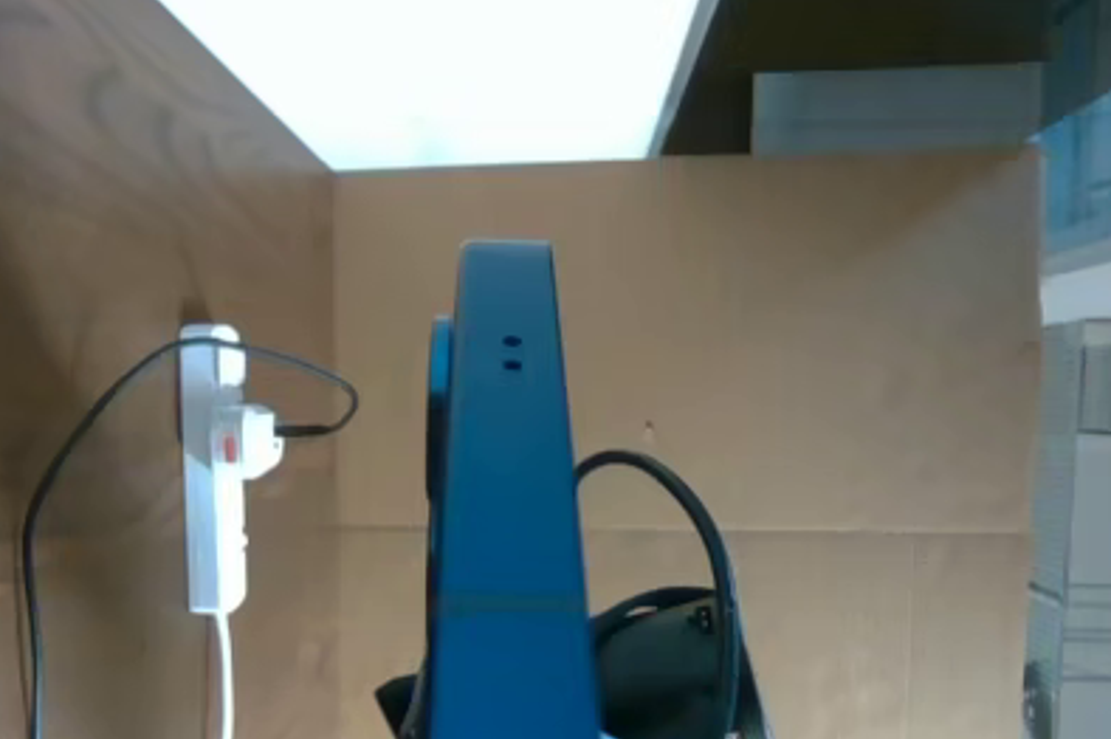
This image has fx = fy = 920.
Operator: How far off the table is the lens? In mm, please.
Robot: 265
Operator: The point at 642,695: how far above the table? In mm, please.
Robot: 290
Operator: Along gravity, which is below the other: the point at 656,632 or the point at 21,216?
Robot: point at 21,216
